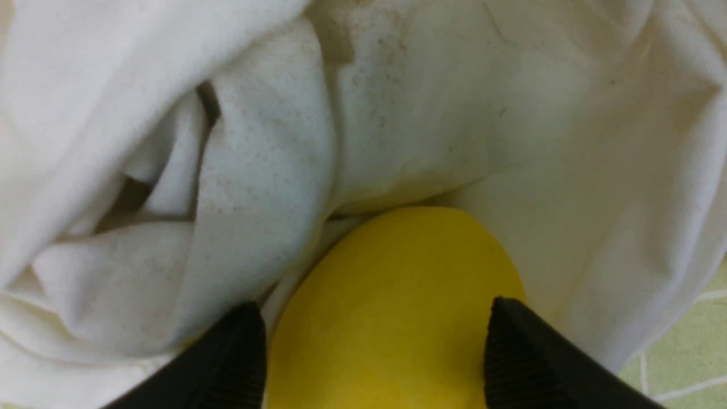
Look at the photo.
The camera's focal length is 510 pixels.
Query: How far does the camera sit from the spot at pixel <129, 85>? A rough figure will do.
Result: About 0.10 metres
Query: How far is the spot at pixel <48, 346> from where the picture was taken? A rough figure will do.
Result: About 0.11 metres
Query: which is deeper the spot at pixel <178, 76> or the spot at pixel <667, 348>
Result: The spot at pixel <667, 348>
Query: how far away is the spot at pixel <141, 386> from the camera in this shot
A rough figure will do.
Result: About 0.08 metres
Query: Report the depth value at the spot at pixel <211, 116>. A rough figure will do.
Result: About 0.11 metres
Query: How much distance separates the camera from the spot at pixel <122, 49>? A rough figure will do.
Result: About 0.10 metres
Query: Measure the spot at pixel <211, 116> to the spot at pixel <122, 49>, straight line. A rough figure will do.
Result: About 0.02 metres
